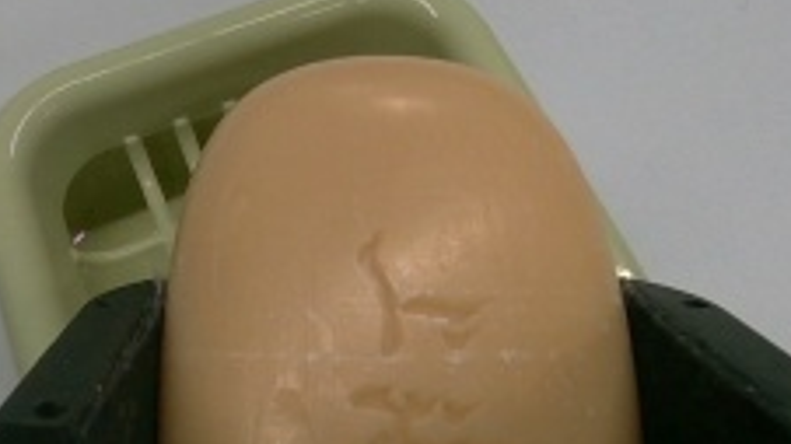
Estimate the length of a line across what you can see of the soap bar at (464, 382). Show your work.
Actual size ~ 5.0 cm
Endpoints: (166, 382), (631, 382)
Size in pixels = 631 - 166 = 465 px
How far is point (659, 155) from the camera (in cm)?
14.9
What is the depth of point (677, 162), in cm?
14.8
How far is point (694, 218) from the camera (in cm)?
14.4
